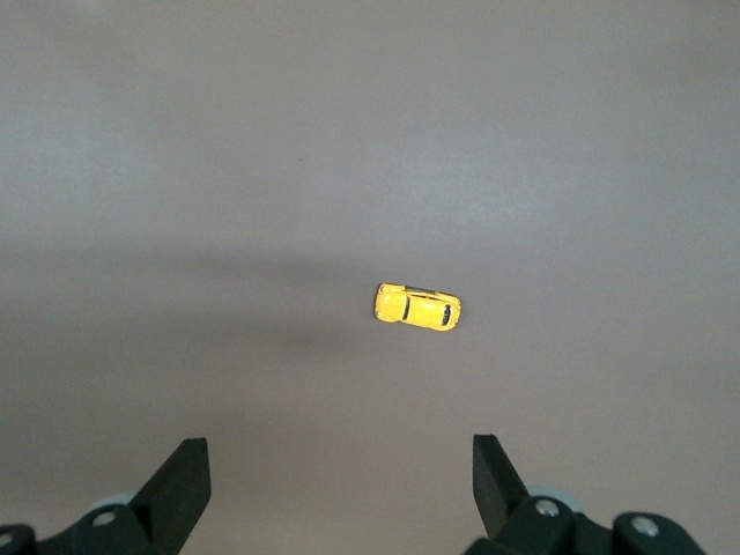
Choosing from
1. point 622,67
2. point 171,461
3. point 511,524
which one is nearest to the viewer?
point 511,524

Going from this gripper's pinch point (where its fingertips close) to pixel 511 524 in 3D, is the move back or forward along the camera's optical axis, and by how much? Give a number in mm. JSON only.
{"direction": "back", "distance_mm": 62}

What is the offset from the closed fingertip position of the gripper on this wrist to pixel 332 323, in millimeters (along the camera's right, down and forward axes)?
(-42, -2, 424)

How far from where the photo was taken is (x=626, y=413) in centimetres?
59.1

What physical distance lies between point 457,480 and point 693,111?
55.8 cm

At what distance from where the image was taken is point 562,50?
0.536m

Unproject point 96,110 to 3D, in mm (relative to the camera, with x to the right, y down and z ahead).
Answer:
(-350, -214, 561)

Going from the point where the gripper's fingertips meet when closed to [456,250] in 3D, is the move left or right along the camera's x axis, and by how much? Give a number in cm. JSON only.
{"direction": "right", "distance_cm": 11.7}

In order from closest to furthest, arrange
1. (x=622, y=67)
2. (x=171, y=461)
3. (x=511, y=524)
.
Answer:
(x=511, y=524) → (x=171, y=461) → (x=622, y=67)

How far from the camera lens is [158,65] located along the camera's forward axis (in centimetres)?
55.2

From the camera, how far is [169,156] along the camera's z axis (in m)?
0.566

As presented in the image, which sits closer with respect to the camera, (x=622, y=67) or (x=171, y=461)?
(x=171, y=461)

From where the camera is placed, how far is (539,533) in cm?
9.6

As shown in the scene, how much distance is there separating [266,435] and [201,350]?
0.474 feet

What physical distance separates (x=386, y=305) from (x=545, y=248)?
0.215 metres

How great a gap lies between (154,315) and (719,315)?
2.420ft

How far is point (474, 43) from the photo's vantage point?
0.538 m

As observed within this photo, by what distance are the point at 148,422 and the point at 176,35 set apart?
0.507 metres

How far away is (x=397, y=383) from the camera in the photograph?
1.954 feet

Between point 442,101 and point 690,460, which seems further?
point 690,460

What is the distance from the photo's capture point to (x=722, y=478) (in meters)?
0.598

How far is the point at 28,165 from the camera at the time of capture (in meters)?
0.572

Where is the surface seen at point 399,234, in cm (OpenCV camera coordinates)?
(3.4, -5.8, 57.1)

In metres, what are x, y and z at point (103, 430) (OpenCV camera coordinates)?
(-0.373, 0.210, 0.614)

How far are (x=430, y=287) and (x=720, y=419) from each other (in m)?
0.425

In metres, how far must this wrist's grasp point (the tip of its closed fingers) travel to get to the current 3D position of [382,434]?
0.466
